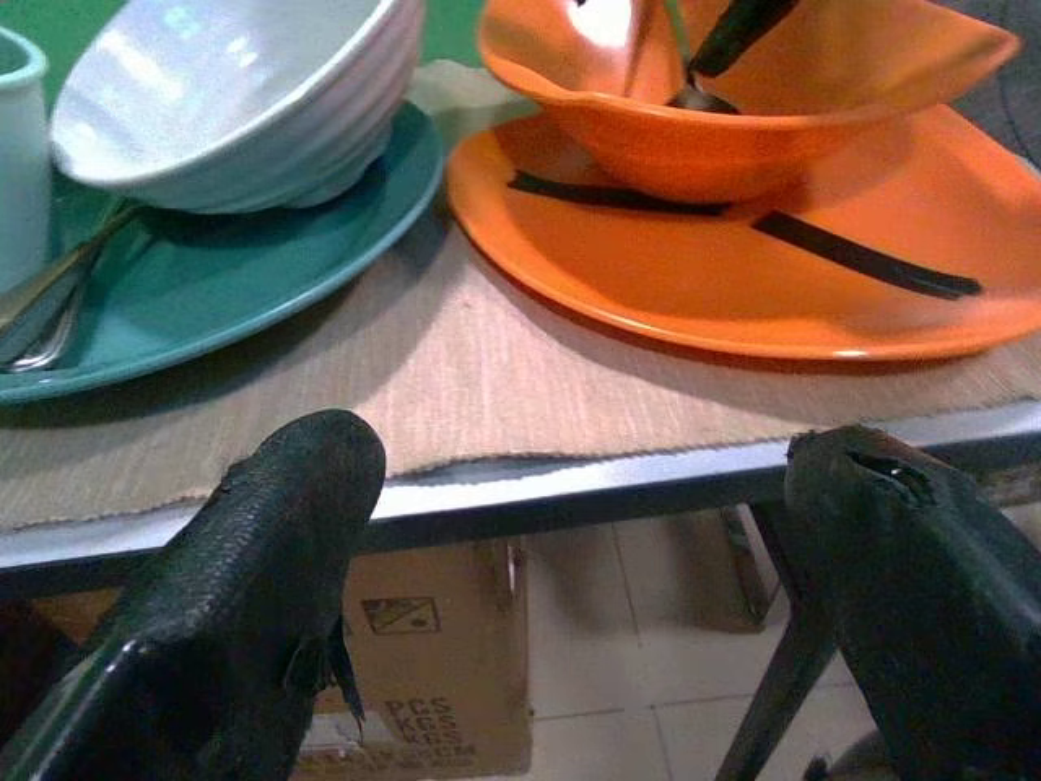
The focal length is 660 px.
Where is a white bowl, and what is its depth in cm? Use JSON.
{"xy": [200, 104], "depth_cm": 25.5}
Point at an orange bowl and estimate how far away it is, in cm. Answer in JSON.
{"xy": [843, 65], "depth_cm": 24.0}
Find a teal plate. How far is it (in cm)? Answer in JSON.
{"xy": [182, 285], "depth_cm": 21.3}
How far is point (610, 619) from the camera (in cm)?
81.3
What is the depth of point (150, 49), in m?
0.25
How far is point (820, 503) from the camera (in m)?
0.09
